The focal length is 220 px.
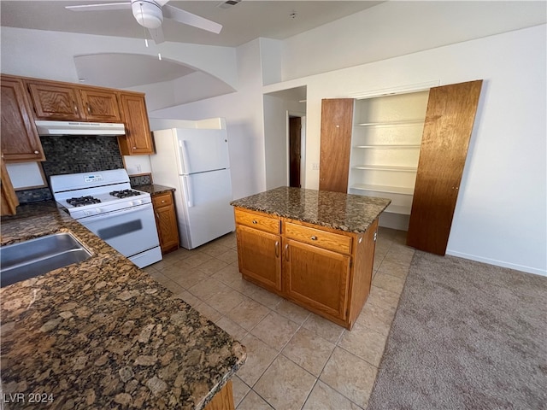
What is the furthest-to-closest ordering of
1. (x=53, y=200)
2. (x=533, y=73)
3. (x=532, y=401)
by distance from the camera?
1. (x=53, y=200)
2. (x=533, y=73)
3. (x=532, y=401)

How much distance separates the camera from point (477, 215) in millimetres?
2598

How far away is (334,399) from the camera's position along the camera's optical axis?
133 cm

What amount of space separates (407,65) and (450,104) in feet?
2.31

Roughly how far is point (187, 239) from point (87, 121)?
5.74ft

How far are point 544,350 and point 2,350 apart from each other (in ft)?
9.40

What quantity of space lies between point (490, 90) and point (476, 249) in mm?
1753

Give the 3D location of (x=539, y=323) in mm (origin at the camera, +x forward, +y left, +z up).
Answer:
(1787, -2117, -941)

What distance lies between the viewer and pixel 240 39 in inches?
142

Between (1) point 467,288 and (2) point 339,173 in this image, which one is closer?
(1) point 467,288

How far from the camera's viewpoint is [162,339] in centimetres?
66

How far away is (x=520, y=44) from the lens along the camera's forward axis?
210 centimetres

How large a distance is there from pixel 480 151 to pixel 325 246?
2.22 m

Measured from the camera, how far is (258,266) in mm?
2180

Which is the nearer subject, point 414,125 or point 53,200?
point 53,200

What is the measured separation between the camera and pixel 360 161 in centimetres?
369

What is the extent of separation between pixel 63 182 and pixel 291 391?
301cm

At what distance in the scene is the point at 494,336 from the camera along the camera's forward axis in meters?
1.68

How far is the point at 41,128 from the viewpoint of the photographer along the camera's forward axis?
2.13 meters

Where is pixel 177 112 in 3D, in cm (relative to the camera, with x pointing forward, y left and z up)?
(555, 237, 229)

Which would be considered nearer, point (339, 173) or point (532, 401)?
point (532, 401)

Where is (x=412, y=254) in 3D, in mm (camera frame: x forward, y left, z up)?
(2883, -1781, -641)

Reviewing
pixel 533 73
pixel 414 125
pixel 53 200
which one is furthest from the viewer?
pixel 414 125
